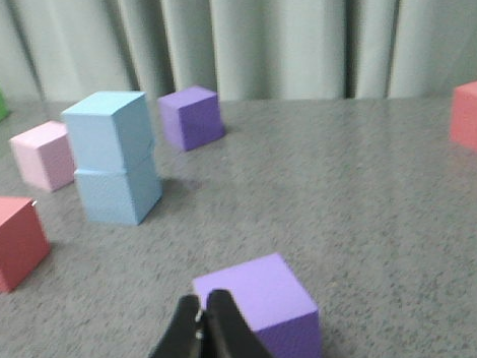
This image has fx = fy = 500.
If the pink cube seen at (40, 150) were pushed straight toward the purple cube seen at (189, 111), which way would it move from the camera's view, left or right? Right.
If the pink cube seen at (40, 150) were shoved sideways into the purple cube seen at (189, 111), which side of the pink cube seen at (40, 150) would take the hit, right or left, as the camera sees it? Right.
